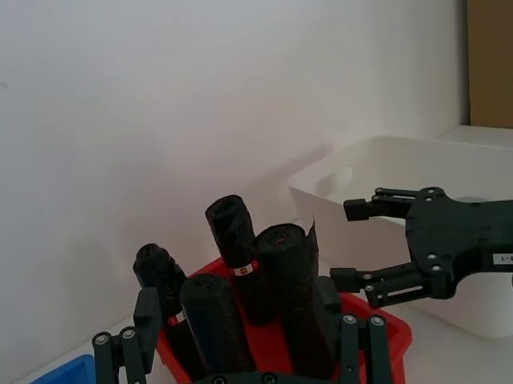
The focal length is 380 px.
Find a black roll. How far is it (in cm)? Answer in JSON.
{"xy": [207, 296], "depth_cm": 27.7}
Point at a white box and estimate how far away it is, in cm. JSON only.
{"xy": [472, 173], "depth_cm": 48.7}
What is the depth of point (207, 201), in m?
0.57
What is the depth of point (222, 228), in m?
0.39
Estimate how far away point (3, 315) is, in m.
0.46
